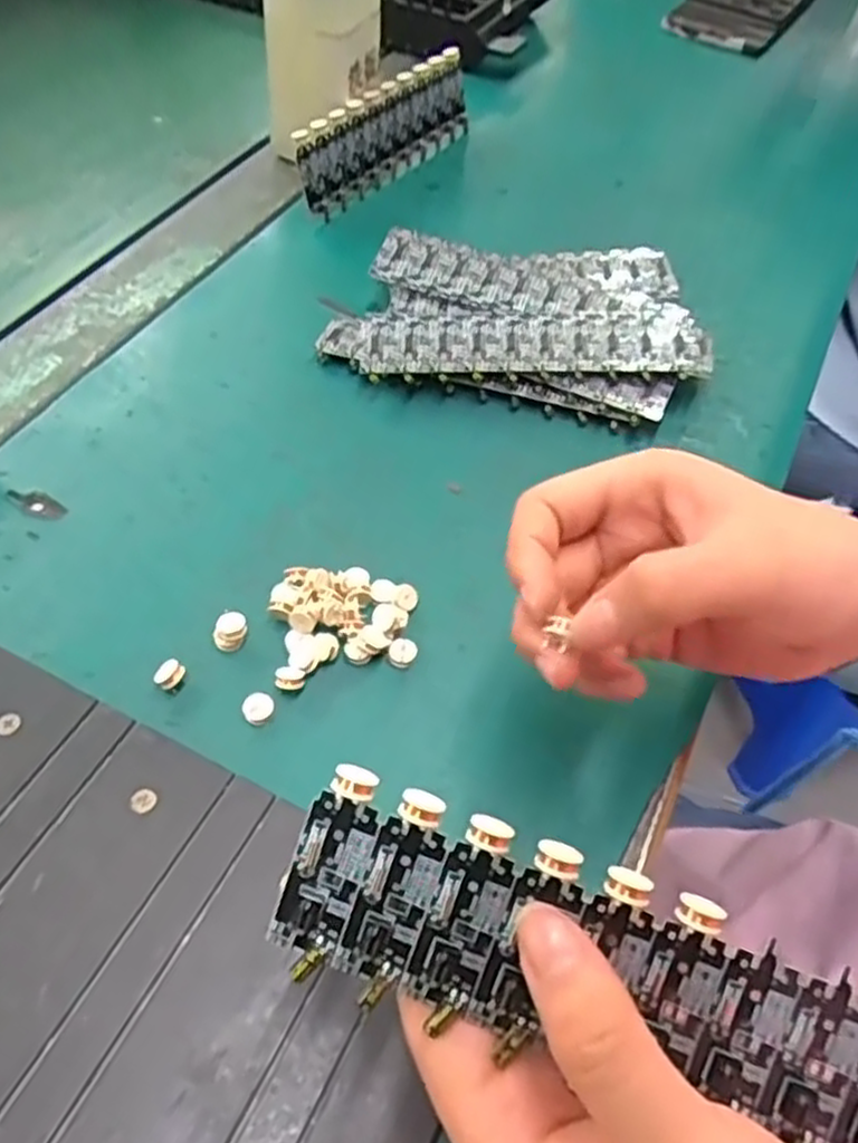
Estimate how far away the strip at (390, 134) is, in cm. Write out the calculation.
Edges: (301, 181), (462, 85)
True span ~ 11.1 cm
Apparent span = sqrt((462 - 301)**2 + (181 - 85)**2) = 187 px
Focal length ~ 820 px
Distance = focal length * true span / apparent span = 820 * 11.1 / 187 = 48.7 cm
